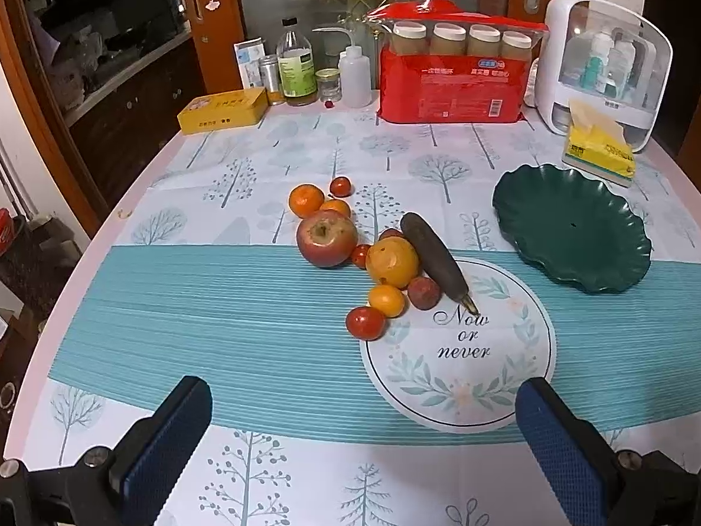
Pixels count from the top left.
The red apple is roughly 6.4 cm across.
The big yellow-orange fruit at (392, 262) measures 5.4 cm across.
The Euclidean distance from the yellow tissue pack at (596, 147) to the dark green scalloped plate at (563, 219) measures 19.4 cm.
